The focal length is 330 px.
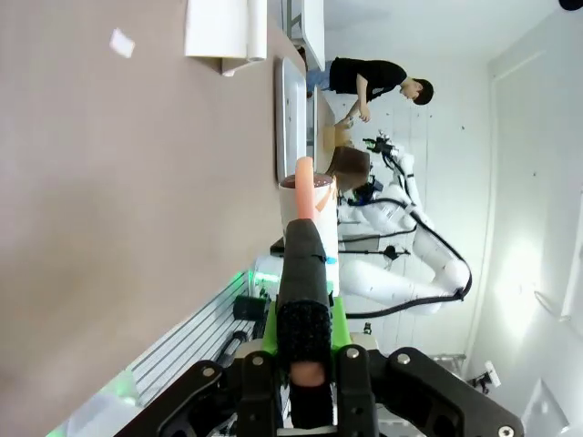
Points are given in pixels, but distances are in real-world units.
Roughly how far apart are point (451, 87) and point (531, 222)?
1.95 m

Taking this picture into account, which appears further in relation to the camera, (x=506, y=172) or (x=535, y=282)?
(x=506, y=172)

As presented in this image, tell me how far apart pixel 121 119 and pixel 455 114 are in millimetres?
4169

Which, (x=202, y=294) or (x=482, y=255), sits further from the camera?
(x=482, y=255)

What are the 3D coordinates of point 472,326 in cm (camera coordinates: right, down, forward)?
(240.9, 125.5, 400.2)

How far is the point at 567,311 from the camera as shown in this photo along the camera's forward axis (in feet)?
6.39

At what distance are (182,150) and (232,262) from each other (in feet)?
0.82

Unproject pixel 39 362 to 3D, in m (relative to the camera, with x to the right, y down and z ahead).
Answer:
(-0.205, 0.101, 0.189)

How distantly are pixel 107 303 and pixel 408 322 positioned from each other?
4484 millimetres

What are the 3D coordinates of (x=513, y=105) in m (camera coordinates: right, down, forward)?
(2.402, -1.458, 2.924)

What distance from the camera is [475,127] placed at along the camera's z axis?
353.4 cm

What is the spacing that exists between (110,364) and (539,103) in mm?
3529

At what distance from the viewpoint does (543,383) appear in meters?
2.06

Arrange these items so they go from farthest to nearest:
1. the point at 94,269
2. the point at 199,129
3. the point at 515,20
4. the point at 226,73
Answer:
the point at 515,20
the point at 226,73
the point at 199,129
the point at 94,269

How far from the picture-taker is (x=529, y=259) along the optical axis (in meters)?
2.68

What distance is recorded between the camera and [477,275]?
3.86 meters

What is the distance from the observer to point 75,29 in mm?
193

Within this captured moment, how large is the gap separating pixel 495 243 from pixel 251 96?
12.664 feet

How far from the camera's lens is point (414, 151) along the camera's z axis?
3854 millimetres

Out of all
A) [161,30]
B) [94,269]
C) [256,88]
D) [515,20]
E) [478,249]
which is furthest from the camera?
[478,249]

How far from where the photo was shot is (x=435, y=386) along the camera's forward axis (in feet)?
0.29

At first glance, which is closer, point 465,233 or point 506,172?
point 506,172

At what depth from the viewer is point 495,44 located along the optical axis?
2.70m
